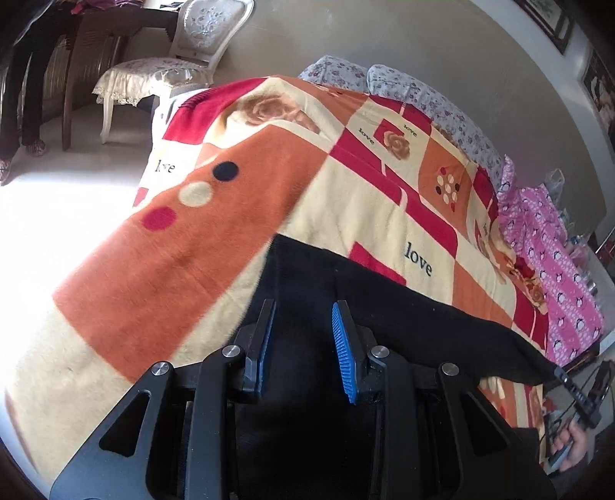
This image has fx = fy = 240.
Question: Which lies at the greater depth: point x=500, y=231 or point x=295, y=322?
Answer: Point x=500, y=231.

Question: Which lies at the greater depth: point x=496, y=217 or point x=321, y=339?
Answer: Point x=496, y=217.

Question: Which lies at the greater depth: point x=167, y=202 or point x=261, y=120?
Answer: Point x=261, y=120.

